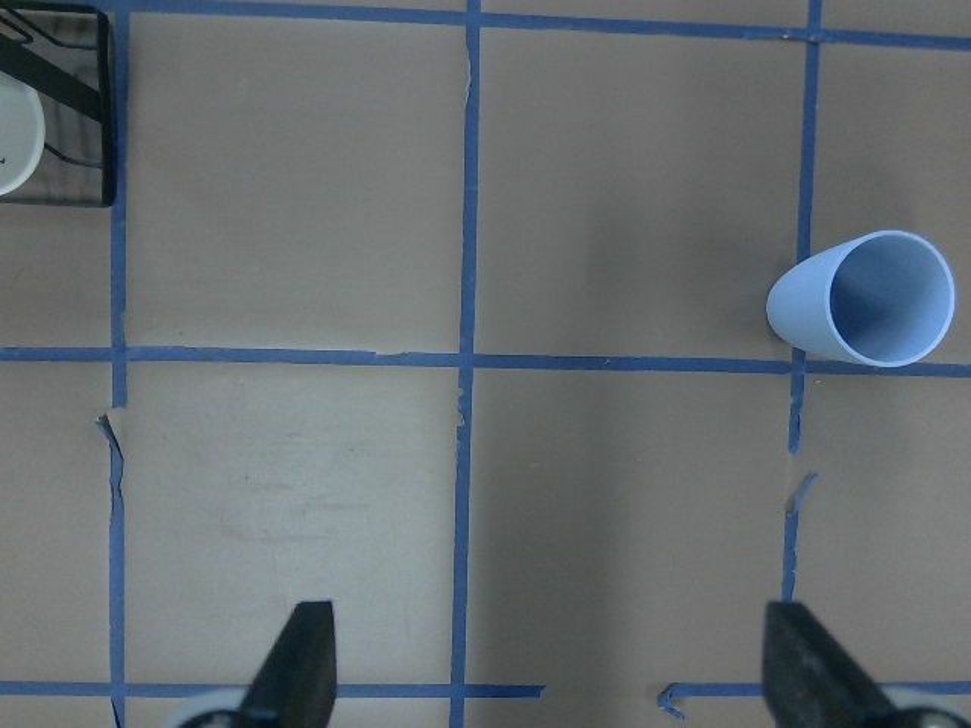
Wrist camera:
Please state the horizontal and vertical adjustment that aligns the gripper's axis with the cup near x=868, y=302. Round it.

24 cm to the right and 6 cm up should do it.

I'd like the distance from the camera to the cup near x=868, y=302. Round it.

The camera is 48 cm from the cup near x=868, y=302.

